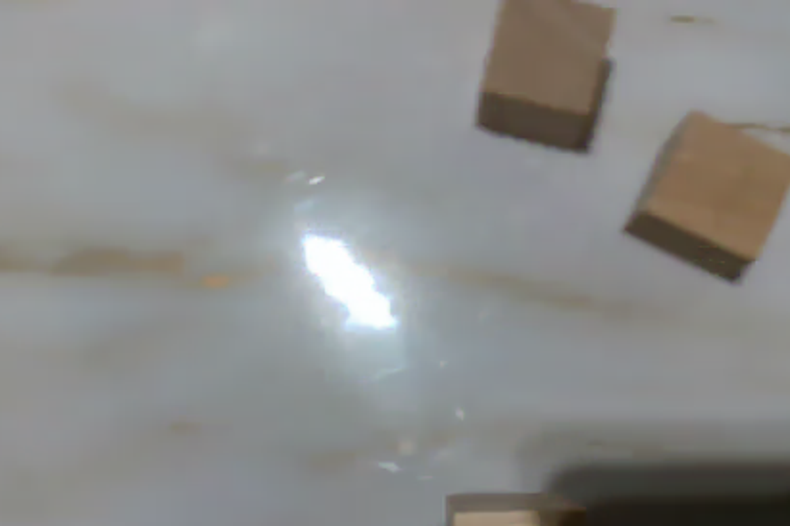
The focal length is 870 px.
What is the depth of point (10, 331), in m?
0.267
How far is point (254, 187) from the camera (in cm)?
26.1
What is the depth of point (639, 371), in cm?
24.8
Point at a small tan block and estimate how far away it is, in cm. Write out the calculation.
Position in the image: (712, 200)
Edge pixels: (685, 258), (743, 132)
Apparent size = √((743 - 685)² + (258 - 132)²) = 139 px
Actual size ≈ 3.5 cm
Distance = focal length · actual size / apparent size = 870 · 3.5 / 139 = 21.9 cm
